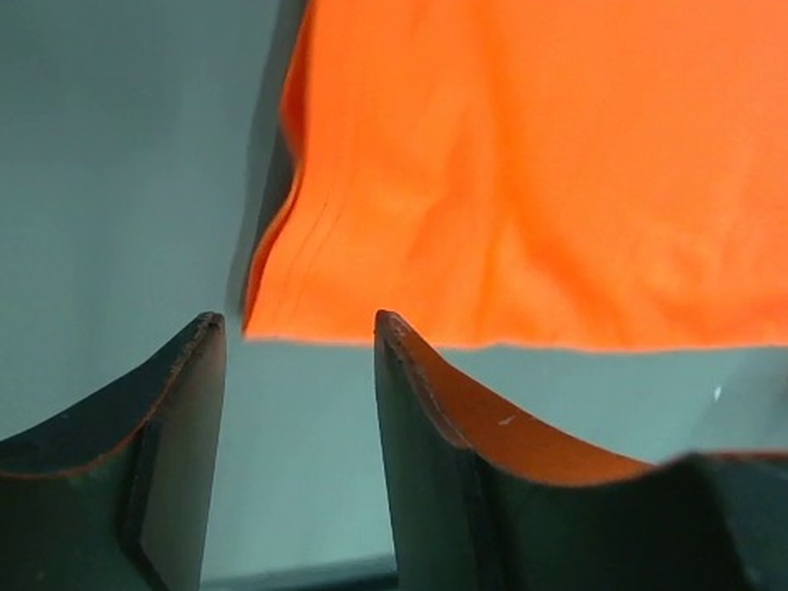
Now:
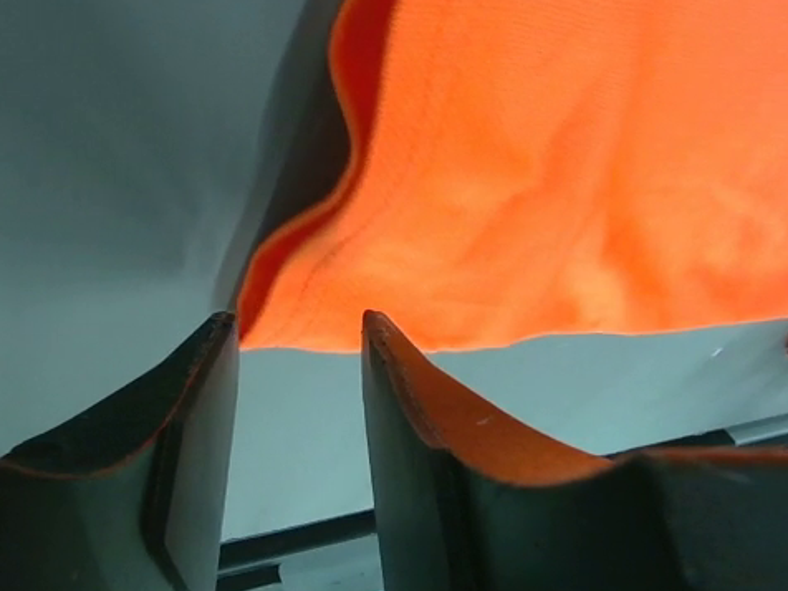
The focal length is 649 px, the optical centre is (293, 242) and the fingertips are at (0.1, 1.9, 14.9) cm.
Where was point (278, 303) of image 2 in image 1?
[268, 294]
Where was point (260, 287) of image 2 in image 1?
[255, 283]
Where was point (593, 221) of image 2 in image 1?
[503, 228]
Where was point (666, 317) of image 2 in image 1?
[626, 336]
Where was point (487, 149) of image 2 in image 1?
[397, 164]
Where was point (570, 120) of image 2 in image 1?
[456, 144]
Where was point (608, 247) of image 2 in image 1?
[532, 258]
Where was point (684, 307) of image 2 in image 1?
[642, 327]
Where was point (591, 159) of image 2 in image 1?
[482, 175]
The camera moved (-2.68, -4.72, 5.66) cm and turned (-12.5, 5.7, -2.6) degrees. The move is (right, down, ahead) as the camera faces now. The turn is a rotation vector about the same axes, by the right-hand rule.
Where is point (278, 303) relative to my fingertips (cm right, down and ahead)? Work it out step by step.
Same point in image 1: (268, 294)
Lens distortion: small
Without the rotation = (268, 294) rotated by (12.5, -5.7, 2.6) degrees = (203, 149)
Shift in y = 149 - 303 = -154 px
Pixels from centre = 149 - 242 = -93 px
Depth = (focal length * move down - pixels from centre * move ahead) / shift = (649 * (-4.72) - (-93) * 5.66) / (-154) = (-3063.28 - (-526.38)) / (-154) = -2536.9 / (-154) = 16.5 cm
Right of the camera = (x - centre x) * depth / focal length = (278 - 293) * 16.5 / 649 = -0.4 cm
Down from the camera = (y - centre y) * depth / focal length = (303 - 242) * 16.5 / 649 = 1.6 cm
From the fingertips = (right, down, depth) - fingertips = (-0.4, 1.6, 16.5) - (0.1, 1.9, 14.9) = (-0.5, -0.3, 1.6) cm
Between the fingers? maybe
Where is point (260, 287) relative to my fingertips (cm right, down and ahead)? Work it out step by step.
Same point in image 1: (255, 283)
Lens distortion: small
Without the rotation = (255, 283) rotated by (12.5, -5.7, 2.6) degrees = (190, 137)
Shift in y = 137 - 287 = -150 px
Pixels from centre = 137 - 242 = -105 px
Depth = (focal length * move down - pixels from centre * move ahead) / shift = (649 * (-4.72) - (-105) * 5.66) / (-150) = (-3063.28 - (-594.3)) / (-150) = -2468.98 / (-150) = 16.5 cm
Right of the camera = (x - centre x) * depth / focal length = (260 - 293) * 16.5 / 649 = -0.8 cm
Down from the camera = (y - centre y) * depth / focal length = (287 - 242) * 16.5 / 649 = 1.1 cm
From the fingertips = (right, down, depth) - fingertips = (-0.8, 1.1, 16.5) - (0.1, 1.9, 14.9) = (-0.9, -0.8, 1.6) cm
Between the fingers? no
